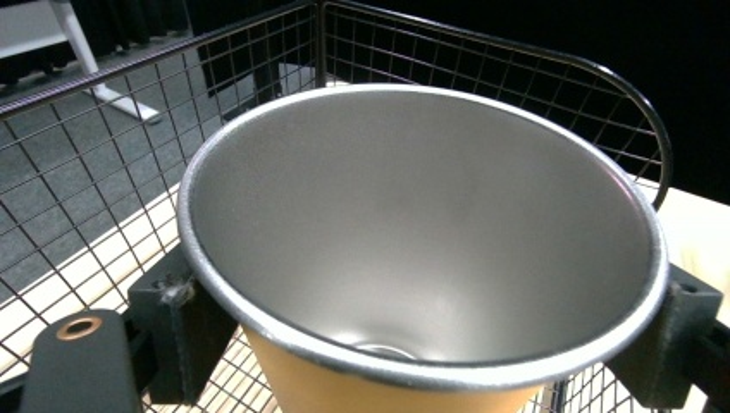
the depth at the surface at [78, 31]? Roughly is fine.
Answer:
150 centimetres
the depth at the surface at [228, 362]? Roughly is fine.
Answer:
22 centimetres
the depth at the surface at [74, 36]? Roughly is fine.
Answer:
150 centimetres
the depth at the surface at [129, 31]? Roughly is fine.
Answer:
201 centimetres
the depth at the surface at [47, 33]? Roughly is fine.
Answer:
151 centimetres
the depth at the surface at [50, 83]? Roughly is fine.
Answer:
177 centimetres
